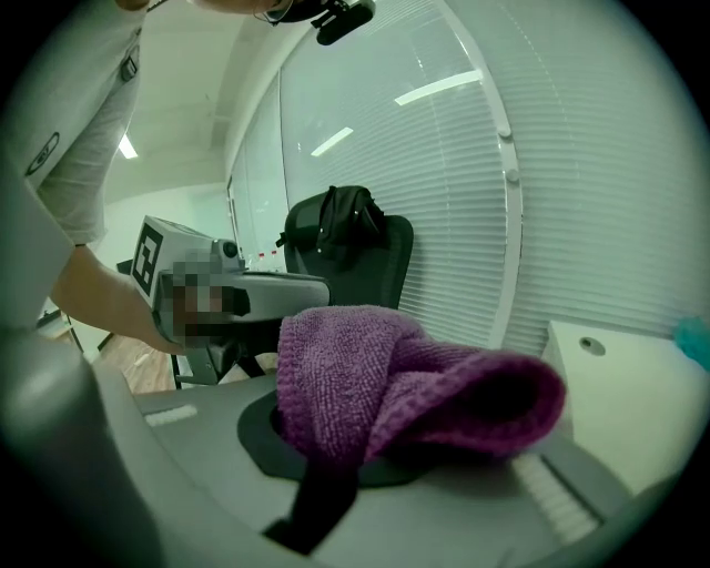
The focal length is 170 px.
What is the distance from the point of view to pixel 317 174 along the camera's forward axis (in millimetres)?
760

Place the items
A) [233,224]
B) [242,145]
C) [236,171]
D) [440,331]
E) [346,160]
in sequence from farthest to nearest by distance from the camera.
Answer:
[233,224] > [236,171] > [242,145] > [346,160] > [440,331]

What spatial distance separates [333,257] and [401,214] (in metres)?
0.273

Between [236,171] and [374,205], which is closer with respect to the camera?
[374,205]

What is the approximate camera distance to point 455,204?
1.327ft

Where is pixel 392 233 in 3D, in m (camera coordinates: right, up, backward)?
(0.126, 0.142, -0.509)

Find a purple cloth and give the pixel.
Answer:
(383,383)

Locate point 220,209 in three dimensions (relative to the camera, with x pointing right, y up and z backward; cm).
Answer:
(-288.7, 152.3, -294.5)

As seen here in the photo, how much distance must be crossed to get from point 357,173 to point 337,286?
45.1 cm

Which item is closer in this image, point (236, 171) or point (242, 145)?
point (242, 145)

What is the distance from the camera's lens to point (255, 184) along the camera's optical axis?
145.7cm

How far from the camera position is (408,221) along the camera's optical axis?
0.483 m

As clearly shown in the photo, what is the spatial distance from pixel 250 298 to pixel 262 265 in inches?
38.74

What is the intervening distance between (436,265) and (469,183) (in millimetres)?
259

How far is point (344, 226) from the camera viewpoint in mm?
486

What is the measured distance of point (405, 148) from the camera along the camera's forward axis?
443mm

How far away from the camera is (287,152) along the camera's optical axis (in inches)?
35.53

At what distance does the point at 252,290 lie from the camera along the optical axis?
0.302 ft
